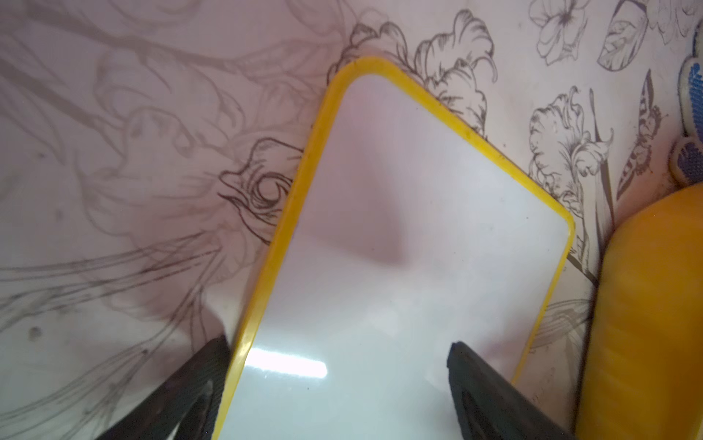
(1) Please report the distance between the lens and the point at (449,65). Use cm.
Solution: About 11.4 centimeters
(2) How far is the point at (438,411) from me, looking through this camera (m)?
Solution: About 0.161 meters
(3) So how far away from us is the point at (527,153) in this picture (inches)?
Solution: About 5.9 inches
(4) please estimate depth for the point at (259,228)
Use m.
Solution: About 0.092 meters
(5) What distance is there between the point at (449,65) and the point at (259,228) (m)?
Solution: About 0.109 meters
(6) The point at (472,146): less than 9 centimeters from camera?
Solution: No
